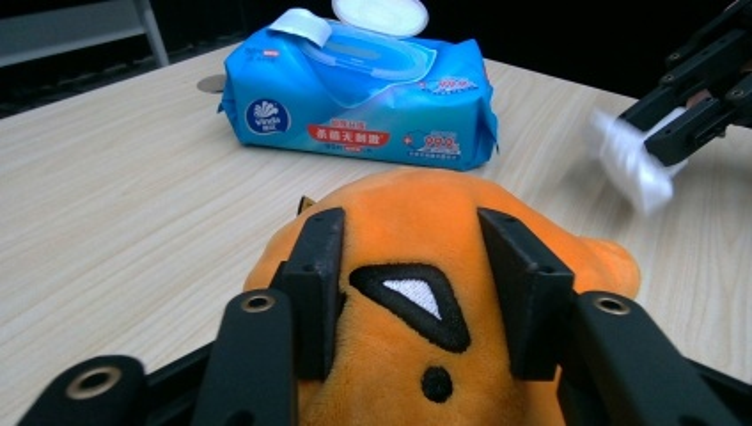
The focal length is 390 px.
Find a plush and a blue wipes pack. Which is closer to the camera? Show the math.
Plush: pixel (414, 377), depth ≈ 7.6 cm
Blue wipes pack: pixel (341, 89), depth ≈ 26.8 cm
Compare the depths: 7.6 < 26.8
Closer to the camera: plush
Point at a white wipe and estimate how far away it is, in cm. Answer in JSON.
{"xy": [641, 176], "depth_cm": 21.9}
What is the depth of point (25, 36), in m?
1.50
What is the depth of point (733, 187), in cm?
29.6
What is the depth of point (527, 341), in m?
0.07
